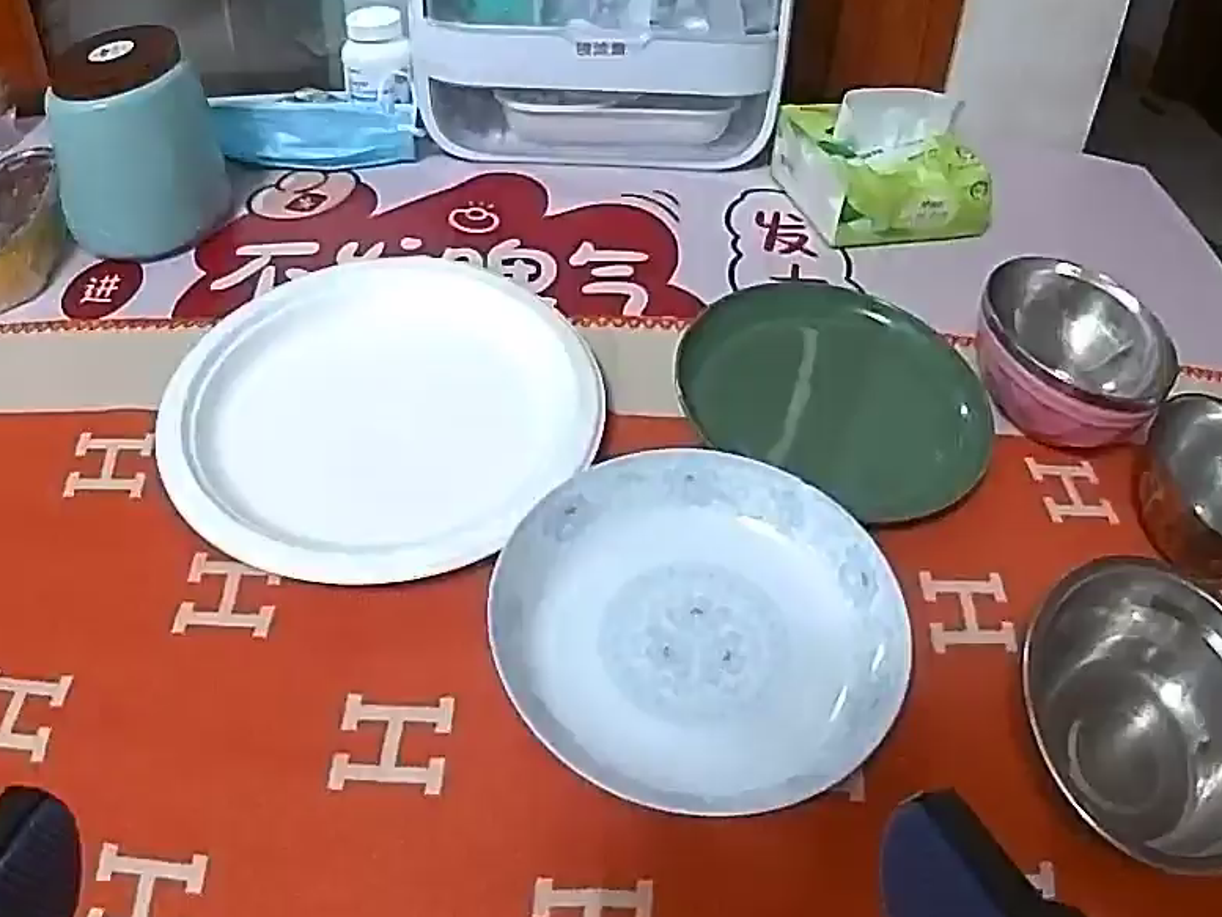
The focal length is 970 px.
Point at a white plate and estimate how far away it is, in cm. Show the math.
Pixel: (367, 428)
Edge pixels: (166, 494), (589, 353)
Span in pixels = sqrt((589 - 166)^2 + (494 - 353)^2) = 446 px
True span ≈ 22.9 cm
Distance from the camera = focal length * true span / span in pixels = 970 * 22.9 / 446 = 49.8 cm
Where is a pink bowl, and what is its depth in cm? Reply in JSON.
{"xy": [1040, 406], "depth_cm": 44.7}
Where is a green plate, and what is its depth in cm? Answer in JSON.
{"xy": [831, 386], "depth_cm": 50.3}
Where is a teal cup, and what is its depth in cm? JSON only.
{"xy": [131, 123], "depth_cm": 53.3}
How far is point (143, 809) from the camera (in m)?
0.375
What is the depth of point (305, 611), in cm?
43.5
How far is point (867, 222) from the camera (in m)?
0.577
